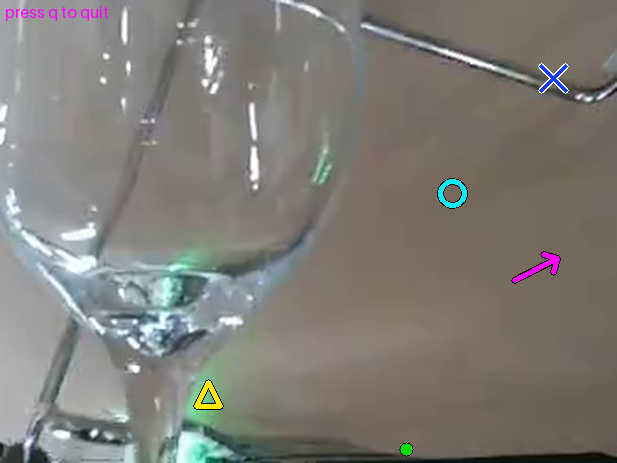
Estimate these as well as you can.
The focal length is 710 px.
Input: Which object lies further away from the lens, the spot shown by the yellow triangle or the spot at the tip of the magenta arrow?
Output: spot shown by the yellow triangle
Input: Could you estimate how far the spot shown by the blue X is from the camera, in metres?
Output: 0.382
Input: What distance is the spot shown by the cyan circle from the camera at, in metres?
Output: 0.472
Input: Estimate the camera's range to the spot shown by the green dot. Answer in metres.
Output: 0.970
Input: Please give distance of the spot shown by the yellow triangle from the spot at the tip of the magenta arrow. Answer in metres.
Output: 0.535
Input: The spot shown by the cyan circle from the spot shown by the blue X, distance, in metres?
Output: 0.108
